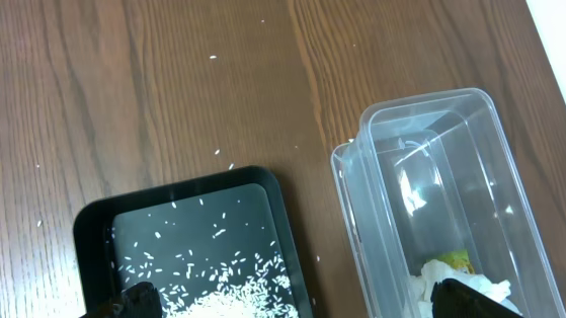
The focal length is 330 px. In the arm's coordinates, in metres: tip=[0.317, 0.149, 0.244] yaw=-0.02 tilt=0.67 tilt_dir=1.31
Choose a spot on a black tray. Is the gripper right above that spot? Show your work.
Black tray: at (119, 221)
Going straight down, the gripper lands at: (246, 261)
Gap right in the picture: about -0.126 m
Gap up in the picture: about 0.038 m
Picture right, in the arm's axes = (cos(yaw), sin(yaw)) = (cos(-0.02), sin(-0.02)) = (1.000, -0.020)
Picture up, in the arm's axes = (-sin(yaw), cos(yaw)) = (0.020, 1.000)
Move = gap right * picture right + gap up * picture up = -0.126 * (1.000, -0.020) + 0.038 * (0.020, 1.000) = (-0.125, 0.041) m
Goal = tip + move = (0.317, 0.149) + (-0.125, 0.041) = (0.192, 0.190) m
Distance to move = sqrt((-0.125)^2 + 0.041^2) = 0.132 m
Lined up (within 0.02 m)? 0.132 >= 0.02, so no
